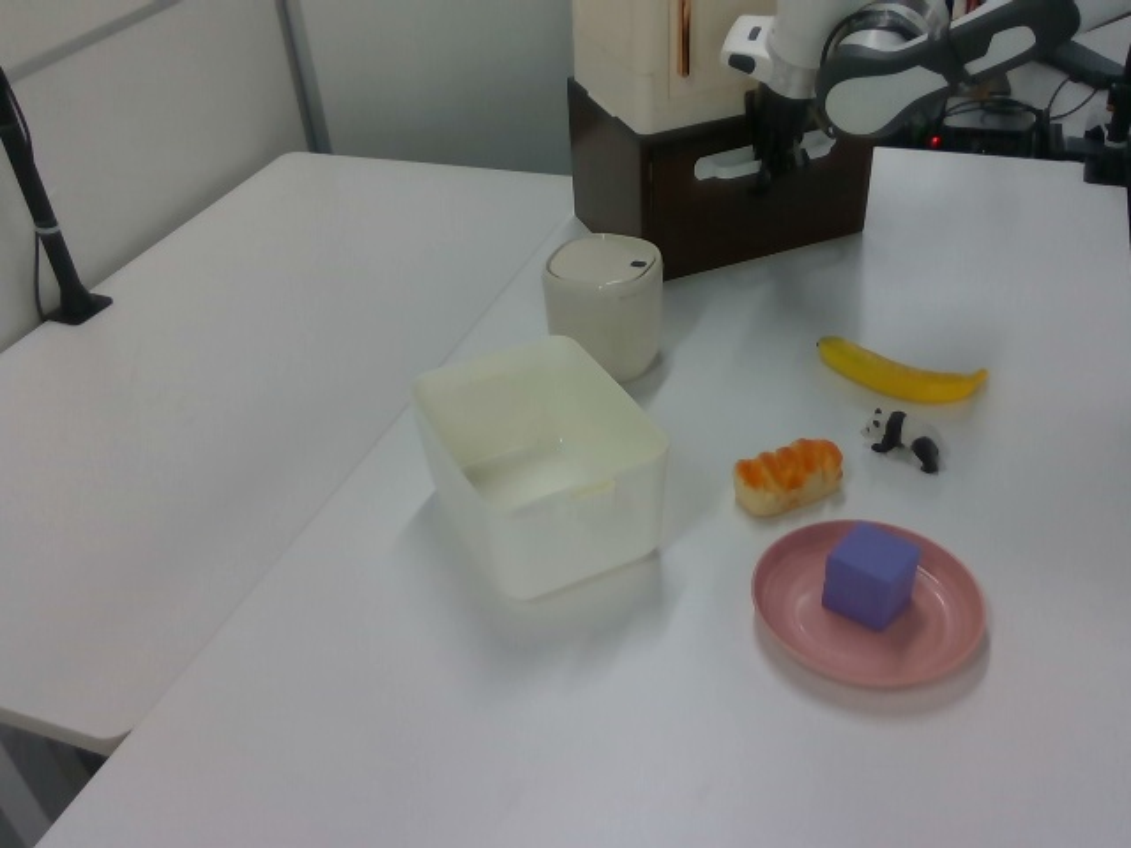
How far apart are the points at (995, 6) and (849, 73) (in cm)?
14.5
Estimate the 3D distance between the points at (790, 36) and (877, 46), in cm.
12.4
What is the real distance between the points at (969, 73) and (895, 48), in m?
0.077
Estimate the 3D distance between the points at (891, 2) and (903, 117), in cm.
12.3
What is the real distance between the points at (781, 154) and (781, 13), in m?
0.236
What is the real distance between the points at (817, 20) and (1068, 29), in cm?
25.7
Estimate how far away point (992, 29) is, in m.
0.971
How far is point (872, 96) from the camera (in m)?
1.060
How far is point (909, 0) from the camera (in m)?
1.089
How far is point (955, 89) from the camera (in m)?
1.030
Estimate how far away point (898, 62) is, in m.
1.034
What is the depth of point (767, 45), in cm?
119.7
